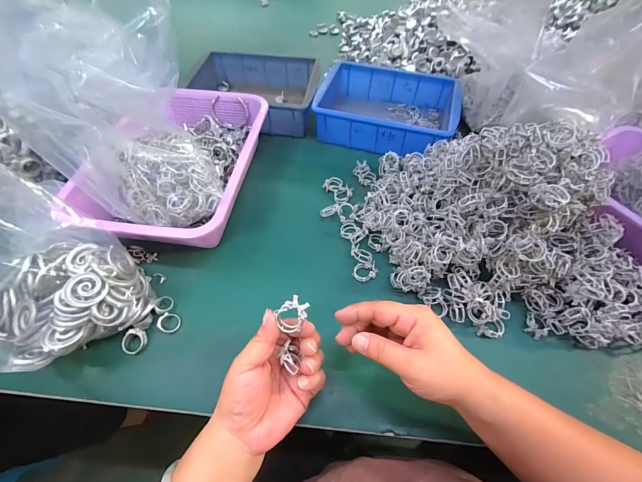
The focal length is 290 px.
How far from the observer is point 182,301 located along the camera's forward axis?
0.380 m

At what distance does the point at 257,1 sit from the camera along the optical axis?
0.881 metres

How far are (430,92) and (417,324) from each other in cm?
50.6

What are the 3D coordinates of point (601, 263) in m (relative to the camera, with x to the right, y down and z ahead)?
(0.333, 0.027, 0.347)

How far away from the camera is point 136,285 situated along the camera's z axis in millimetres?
354

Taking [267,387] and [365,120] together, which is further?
[365,120]

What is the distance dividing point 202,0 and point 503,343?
1129 millimetres

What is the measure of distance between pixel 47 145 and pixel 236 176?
290mm

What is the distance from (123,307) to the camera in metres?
0.338

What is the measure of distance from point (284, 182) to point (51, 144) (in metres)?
0.341

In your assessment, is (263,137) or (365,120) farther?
(263,137)

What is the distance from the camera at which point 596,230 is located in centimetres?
34.5

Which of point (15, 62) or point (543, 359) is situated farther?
point (15, 62)

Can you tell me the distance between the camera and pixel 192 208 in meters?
0.364

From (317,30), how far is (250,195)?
0.593 meters

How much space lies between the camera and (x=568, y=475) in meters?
0.217

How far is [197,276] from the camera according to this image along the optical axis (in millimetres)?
403

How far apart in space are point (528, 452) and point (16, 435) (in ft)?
3.137

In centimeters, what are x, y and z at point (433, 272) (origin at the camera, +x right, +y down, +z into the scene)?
(15.0, 4.3, 39.0)

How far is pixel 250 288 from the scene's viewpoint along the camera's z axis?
15.59 inches

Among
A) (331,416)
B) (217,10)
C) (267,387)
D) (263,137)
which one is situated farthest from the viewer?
(217,10)

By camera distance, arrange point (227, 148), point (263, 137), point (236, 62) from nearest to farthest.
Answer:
point (227, 148) < point (263, 137) < point (236, 62)

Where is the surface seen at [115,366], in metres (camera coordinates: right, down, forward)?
(-0.238, 0.145, 0.338)
